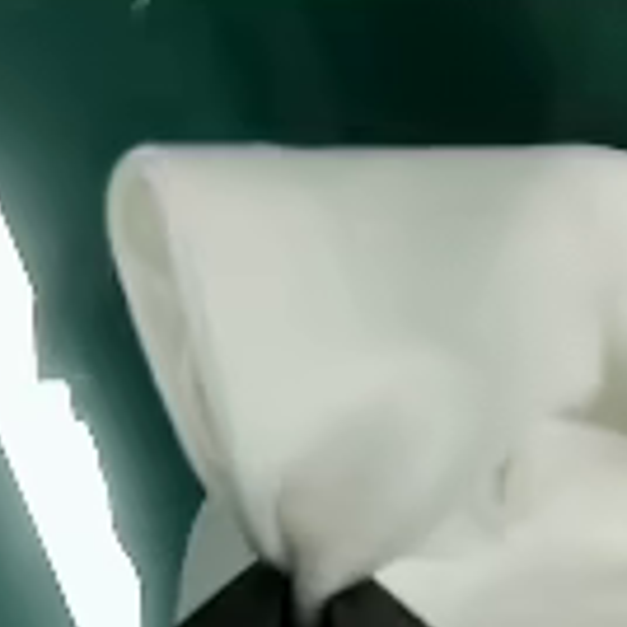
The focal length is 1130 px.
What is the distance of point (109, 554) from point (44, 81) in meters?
0.133

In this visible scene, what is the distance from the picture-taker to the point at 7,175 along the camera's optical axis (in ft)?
0.988

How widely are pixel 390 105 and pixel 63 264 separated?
0.324 ft

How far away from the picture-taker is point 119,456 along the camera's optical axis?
12.53 inches

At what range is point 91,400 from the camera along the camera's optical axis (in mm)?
314

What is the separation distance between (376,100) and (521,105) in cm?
4.1

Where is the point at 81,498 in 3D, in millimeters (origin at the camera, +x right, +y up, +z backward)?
(-66, -53, -318)

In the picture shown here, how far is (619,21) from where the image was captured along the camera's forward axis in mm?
314

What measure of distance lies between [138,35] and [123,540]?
14.0cm

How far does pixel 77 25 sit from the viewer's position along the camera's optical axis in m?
0.299

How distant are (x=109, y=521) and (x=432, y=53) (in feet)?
0.522

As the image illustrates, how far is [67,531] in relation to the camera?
1.047 feet

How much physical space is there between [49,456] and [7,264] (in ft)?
0.180

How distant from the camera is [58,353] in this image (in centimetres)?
31.1

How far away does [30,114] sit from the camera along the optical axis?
301mm

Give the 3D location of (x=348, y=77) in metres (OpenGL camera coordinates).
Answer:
(0.009, 0.064, -0.309)

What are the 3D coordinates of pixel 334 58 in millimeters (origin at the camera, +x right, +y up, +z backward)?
(6, 68, -308)

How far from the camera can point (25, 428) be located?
0.313 metres
